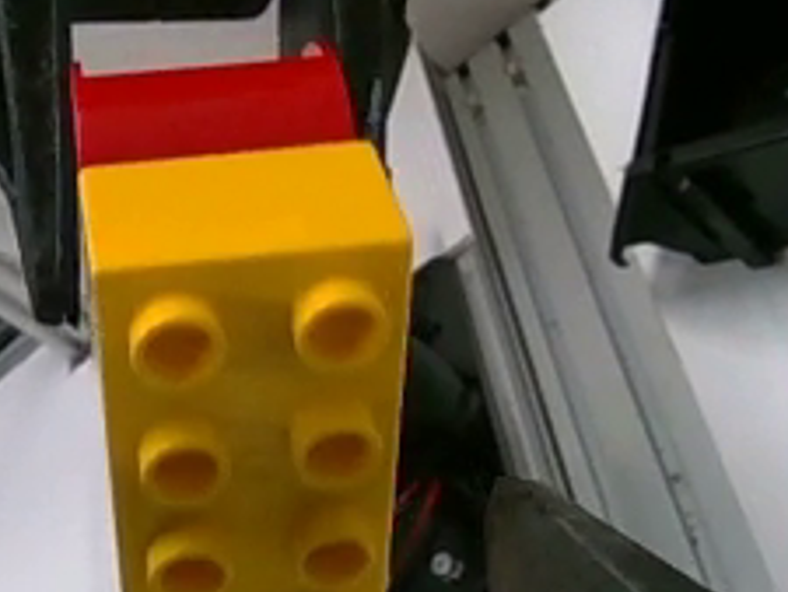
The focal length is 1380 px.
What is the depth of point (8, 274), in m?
0.92
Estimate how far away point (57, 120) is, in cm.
17.5
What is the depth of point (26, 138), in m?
0.18
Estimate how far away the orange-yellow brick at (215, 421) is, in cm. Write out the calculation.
Physical span: about 3.0 cm
Edge pixels: (107, 432), (396, 403)
Span in the image = sqrt((396 - 107)^2 + (432 - 403)^2) = 290 px
Distance from the camera = focal length * physical span / span in the image = 1380 * 3.0 / 290 = 14.3 cm
